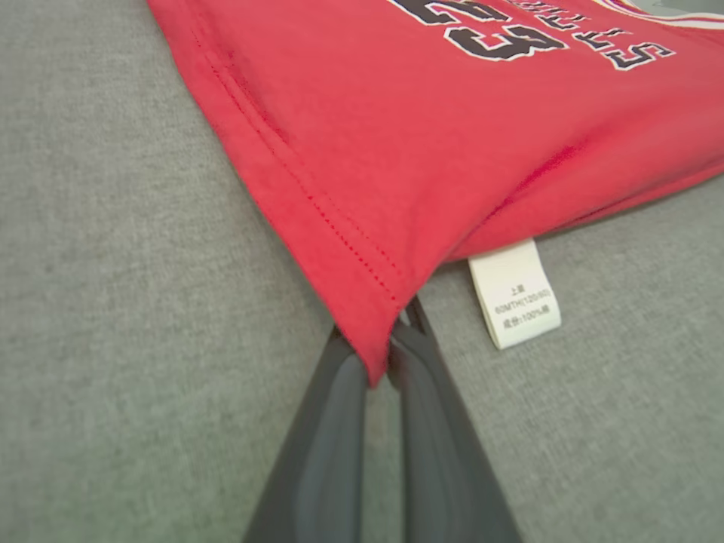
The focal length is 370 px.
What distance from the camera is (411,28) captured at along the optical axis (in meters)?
0.18

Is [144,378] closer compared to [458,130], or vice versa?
[144,378]

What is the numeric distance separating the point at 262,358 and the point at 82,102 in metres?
0.12

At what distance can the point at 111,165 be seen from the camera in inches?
4.71

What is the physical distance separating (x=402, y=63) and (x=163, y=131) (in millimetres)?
104

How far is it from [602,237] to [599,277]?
0.067 ft

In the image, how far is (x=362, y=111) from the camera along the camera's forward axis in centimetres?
13.8

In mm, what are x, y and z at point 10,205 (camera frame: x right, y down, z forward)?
(-104, -20, 107)

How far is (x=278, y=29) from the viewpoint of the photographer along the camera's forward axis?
163 mm

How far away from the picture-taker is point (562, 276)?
0.13 m

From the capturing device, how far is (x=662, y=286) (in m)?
0.14

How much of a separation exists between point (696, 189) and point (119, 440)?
0.813 ft

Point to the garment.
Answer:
(417, 112)

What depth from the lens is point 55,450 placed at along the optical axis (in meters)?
0.08

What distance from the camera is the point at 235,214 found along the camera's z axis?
11.8cm

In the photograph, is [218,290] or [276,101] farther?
[276,101]

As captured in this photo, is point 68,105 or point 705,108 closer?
point 68,105

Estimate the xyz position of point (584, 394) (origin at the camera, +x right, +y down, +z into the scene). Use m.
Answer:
(0.067, 0.037, 0.108)

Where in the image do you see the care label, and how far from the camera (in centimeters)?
(513, 293), 11.3 centimeters
